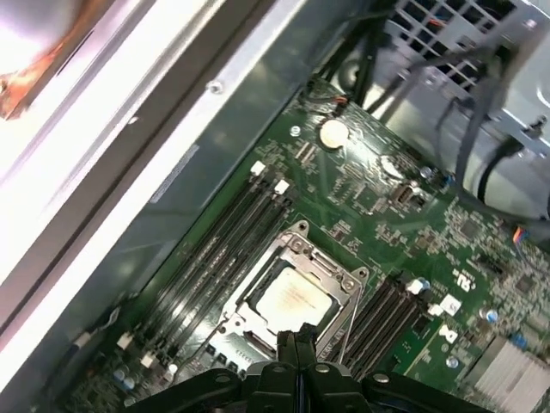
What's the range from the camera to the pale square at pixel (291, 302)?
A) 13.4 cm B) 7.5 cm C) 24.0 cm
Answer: C) 24.0 cm
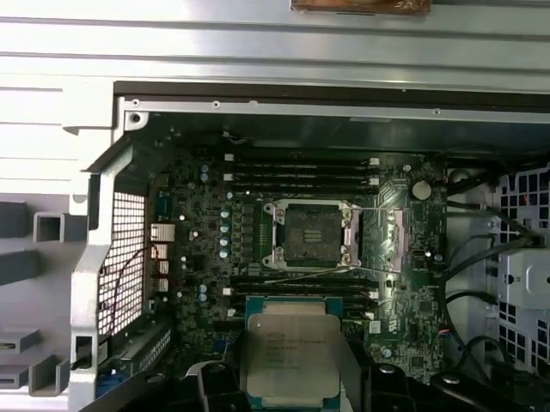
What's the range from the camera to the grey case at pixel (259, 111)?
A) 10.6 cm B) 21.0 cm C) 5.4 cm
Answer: B) 21.0 cm
